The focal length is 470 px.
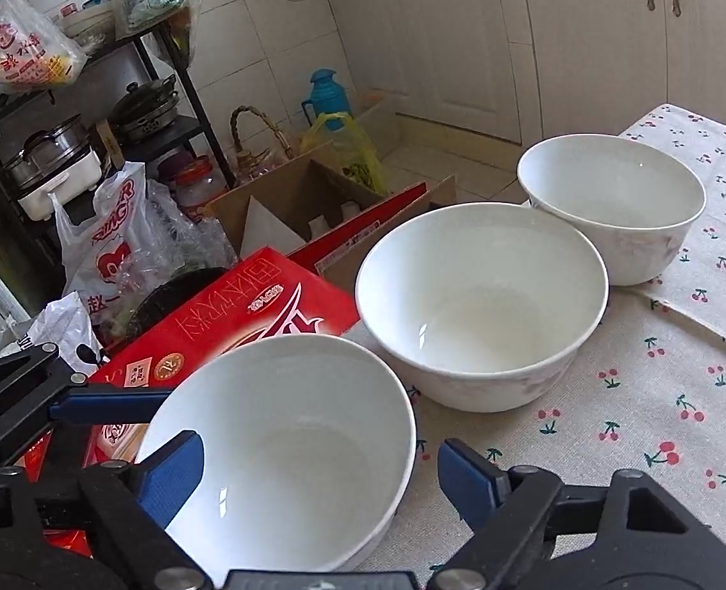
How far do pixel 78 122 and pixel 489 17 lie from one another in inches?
44.50

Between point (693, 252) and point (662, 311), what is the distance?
0.213 ft

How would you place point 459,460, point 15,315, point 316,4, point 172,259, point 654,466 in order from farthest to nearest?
point 316,4
point 172,259
point 15,315
point 654,466
point 459,460

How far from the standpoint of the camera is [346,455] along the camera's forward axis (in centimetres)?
15.9

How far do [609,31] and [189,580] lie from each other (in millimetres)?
1212

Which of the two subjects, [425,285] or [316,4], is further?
[316,4]

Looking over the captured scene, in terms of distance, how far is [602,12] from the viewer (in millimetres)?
857

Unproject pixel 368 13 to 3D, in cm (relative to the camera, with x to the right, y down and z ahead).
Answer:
(3.8, -99.4, 147.2)

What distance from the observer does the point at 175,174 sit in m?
1.32

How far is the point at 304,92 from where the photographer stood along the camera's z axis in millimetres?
1693

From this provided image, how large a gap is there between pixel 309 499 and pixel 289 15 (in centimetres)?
176.0

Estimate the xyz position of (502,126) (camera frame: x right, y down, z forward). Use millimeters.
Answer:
(433, -521, 1367)

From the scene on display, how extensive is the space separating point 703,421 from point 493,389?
114 millimetres

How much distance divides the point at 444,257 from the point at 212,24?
1.55m

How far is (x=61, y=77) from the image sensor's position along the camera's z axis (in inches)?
32.77

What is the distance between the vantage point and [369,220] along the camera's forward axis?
759 millimetres

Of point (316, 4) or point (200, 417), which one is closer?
point (200, 417)

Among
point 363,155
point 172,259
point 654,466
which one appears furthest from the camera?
point 363,155

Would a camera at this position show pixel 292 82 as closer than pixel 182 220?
No

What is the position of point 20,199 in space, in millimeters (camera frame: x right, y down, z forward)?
(-835, -256, 943)

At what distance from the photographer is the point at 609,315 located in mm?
235

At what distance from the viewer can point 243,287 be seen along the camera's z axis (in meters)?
0.58

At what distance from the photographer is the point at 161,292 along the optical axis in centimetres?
90.0
